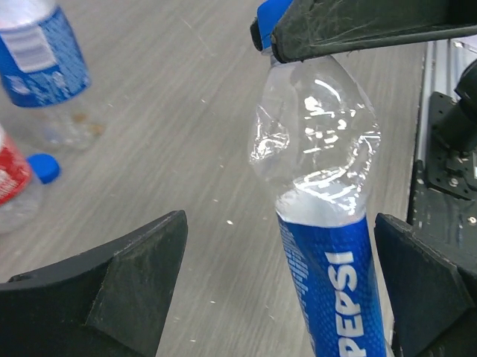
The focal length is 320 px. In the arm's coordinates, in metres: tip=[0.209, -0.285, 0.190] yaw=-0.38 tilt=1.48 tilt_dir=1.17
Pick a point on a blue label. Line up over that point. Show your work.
Blue label: pixel (33, 52)
Going straight down, the gripper lands at: (278, 218)
Error right in the picture: about -0.182 m
Error up in the picture: about 0.147 m
Picture right, in the arm's axes = (cos(yaw), sin(yaw)) = (cos(-0.38), sin(-0.38)) = (0.929, -0.371)
Picture up, in the arm's axes = (-sin(yaw), cos(yaw)) = (0.371, 0.929)
Move = error right * picture right + error up * picture up = -0.182 * (0.929, -0.371) + 0.147 * (0.371, 0.929) = (-0.115, 0.204) m
Goal = tip + move = (0.209, -0.285) + (-0.115, 0.204) = (0.094, -0.081) m
Length of the move = sqrt((-0.115)^2 + 0.204^2) = 0.234 m
Lined up before the move (within 0.02 m)? 0.234 >= 0.02, so no
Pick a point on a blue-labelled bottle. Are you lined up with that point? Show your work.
Blue-labelled bottle: pixel (314, 137)
Going straight down, the gripper lands at: (278, 218)
Error right in the picture: about 0.005 m
Error up in the picture: about 0.013 m
Picture right, in the arm's axes = (cos(yaw), sin(yaw)) = (cos(-0.38), sin(-0.38)) = (0.929, -0.371)
Picture up, in the arm's axes = (-sin(yaw), cos(yaw)) = (0.371, 0.929)
Move = error right * picture right + error up * picture up = 0.005 * (0.929, -0.371) + 0.013 * (0.371, 0.929) = (0.009, 0.010) m
Goal = tip + move = (0.209, -0.285) + (0.009, 0.010) = (0.218, -0.275) m
Length of the move = sqrt(0.009^2 + 0.010^2) = 0.013 m
Lined up (within 0.02 m)? 0.013 < 0.02, so yes
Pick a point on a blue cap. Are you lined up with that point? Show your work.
Blue cap: pixel (45, 165)
Going straight down, the gripper lands at: (278, 218)
Error right in the picture: about -0.202 m
Error up in the picture: about 0.117 m
Picture right, in the arm's axes = (cos(yaw), sin(yaw)) = (cos(-0.38), sin(-0.38)) = (0.929, -0.371)
Picture up, in the arm's axes = (-sin(yaw), cos(yaw)) = (0.371, 0.929)
Move = error right * picture right + error up * picture up = -0.202 * (0.929, -0.371) + 0.117 * (0.371, 0.929) = (-0.144, 0.184) m
Goal = tip + move = (0.209, -0.285) + (-0.144, 0.184) = (0.065, -0.101) m
Length of the move = sqrt((-0.144)^2 + 0.184^2) = 0.234 m
Lined up (within 0.02 m)? 0.234 >= 0.02, so no
